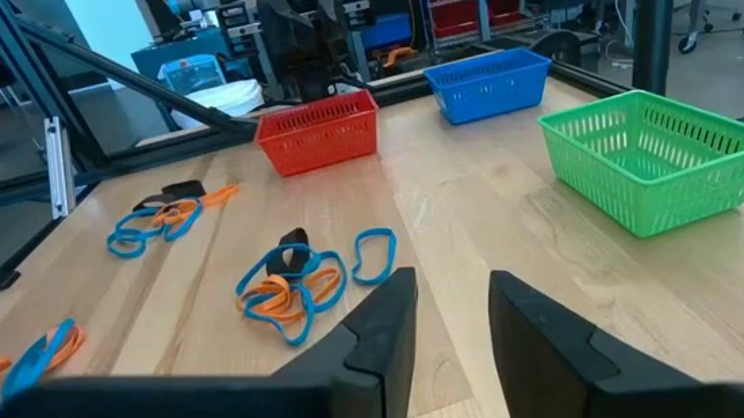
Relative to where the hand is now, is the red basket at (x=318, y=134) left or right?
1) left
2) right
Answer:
1
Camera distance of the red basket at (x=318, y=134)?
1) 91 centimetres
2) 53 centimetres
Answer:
2
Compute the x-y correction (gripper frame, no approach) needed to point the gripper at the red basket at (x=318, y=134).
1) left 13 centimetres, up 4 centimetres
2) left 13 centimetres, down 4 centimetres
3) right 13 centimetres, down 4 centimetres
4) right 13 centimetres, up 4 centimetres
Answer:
2
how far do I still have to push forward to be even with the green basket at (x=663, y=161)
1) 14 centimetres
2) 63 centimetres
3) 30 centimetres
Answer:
3
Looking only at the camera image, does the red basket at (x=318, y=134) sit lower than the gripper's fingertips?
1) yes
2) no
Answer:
2
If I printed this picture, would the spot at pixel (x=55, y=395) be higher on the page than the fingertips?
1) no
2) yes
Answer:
1
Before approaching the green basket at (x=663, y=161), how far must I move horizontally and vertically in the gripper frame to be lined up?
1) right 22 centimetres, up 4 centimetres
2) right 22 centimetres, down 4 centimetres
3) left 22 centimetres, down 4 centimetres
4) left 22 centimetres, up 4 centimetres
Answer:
2
